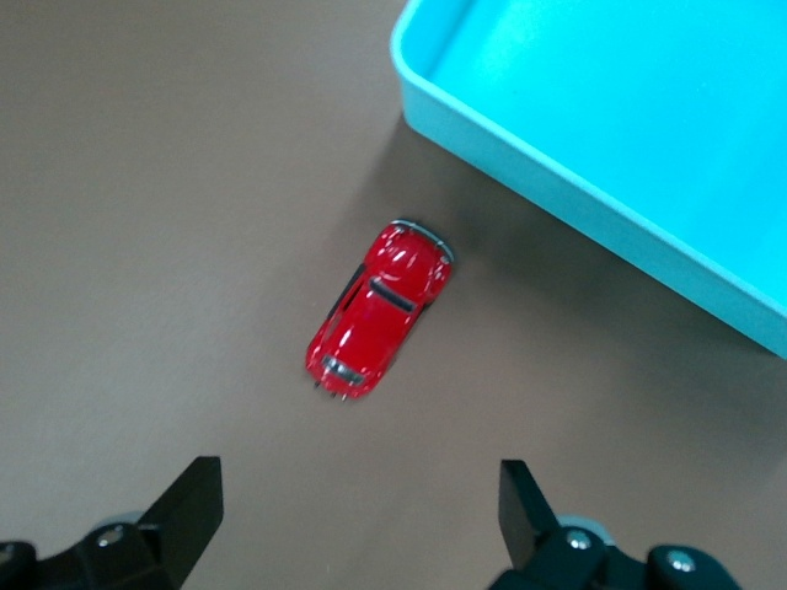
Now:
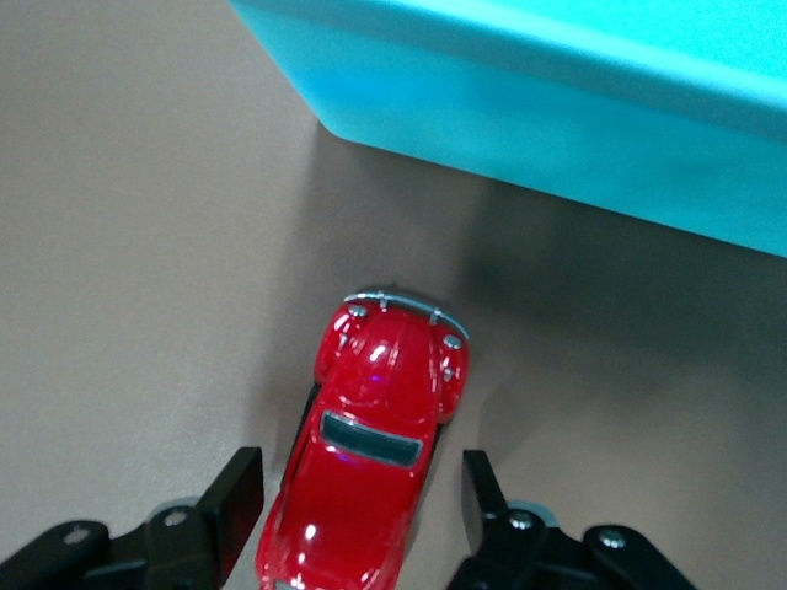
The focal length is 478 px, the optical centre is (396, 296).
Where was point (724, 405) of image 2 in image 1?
[582, 337]
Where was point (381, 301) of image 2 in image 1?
[411, 228]
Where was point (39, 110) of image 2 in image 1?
[235, 54]
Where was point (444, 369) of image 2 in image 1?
[437, 273]
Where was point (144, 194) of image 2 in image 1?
[287, 125]
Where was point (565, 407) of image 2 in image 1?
[495, 315]
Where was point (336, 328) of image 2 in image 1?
[384, 236]
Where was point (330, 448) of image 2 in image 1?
[370, 293]
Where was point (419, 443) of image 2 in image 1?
[415, 305]
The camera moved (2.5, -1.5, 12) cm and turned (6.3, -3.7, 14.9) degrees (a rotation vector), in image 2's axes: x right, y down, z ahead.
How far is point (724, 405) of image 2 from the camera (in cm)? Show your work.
In image 1: (582, 337)
Lens distortion: small
Corrected for the turn = (582, 337) rotated by (-6.3, 3.7, -14.9) degrees = (632, 336)
Disparity in x = 632 − 724 = -92 px
Pixels from centre = 632 − 396 = 236 px
Depth = (focal length × move right − pixels from centre × move ahead) ÷ disparity = (478 × 2.5 − 236 × 12) ÷ (-92) = (1195 − 2832) ÷ (-92) = -1637 ÷ (-92) = 17.8 cm
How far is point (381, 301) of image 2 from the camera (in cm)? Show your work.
In image 1: (411, 228)
Lens distortion: small
Corrected for the turn = (411, 228) rotated by (-6.3, 3.7, -14.9) degrees = (430, 275)
Disparity in x = 430 − 381 = 49 px
Pixels from centre = 430 − 396 = 34 px
Depth = (focal length × move right − pixels from centre × move ahead) ÷ disparity = (478 × 2.5 − 34 × 12) ÷ 49 = (1195 − 408) ÷ 49 = 787 ÷ 49 = 16.1 cm
